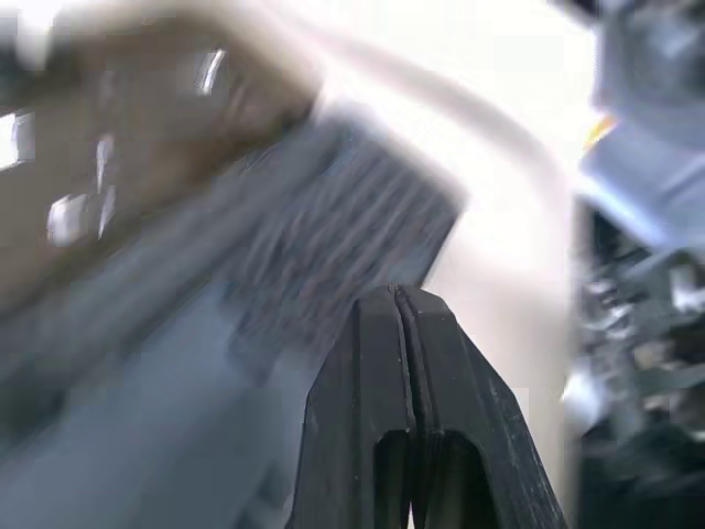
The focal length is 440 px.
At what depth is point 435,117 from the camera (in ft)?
0.82

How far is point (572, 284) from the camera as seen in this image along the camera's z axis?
217 mm

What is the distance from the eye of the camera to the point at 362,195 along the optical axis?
0.627ft

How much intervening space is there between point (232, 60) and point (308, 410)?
186mm

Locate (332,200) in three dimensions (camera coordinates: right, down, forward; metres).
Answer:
(-0.009, -0.028, 0.181)

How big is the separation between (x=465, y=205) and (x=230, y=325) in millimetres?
127

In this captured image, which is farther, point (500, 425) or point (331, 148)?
point (331, 148)

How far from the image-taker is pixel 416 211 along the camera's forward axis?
0.20 m

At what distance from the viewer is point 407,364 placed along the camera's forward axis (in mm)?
67

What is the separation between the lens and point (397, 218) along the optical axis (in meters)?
0.19

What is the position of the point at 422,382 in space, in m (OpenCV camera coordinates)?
(0.010, 0.017, 0.063)

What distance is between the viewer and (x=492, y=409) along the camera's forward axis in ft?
0.20

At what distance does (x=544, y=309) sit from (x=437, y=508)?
6.18 inches

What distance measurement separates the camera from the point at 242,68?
19.9 cm

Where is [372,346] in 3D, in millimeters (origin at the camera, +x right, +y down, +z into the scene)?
(3, 13, 69)

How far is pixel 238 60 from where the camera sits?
200 millimetres

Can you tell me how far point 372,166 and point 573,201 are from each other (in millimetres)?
138

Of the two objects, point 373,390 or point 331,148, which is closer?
point 373,390

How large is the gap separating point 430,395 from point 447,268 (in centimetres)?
12.6

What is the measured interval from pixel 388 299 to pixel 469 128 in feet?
0.68

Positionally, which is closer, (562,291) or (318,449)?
(318,449)
